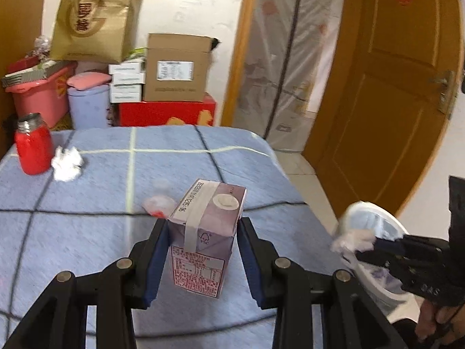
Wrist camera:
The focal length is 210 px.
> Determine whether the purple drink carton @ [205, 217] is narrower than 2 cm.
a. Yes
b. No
b
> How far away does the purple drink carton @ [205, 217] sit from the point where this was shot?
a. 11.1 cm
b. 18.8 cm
a
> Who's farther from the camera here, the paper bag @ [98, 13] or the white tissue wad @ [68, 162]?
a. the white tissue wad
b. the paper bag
b
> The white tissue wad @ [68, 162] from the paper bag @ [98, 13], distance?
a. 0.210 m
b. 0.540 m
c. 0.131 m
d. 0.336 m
b
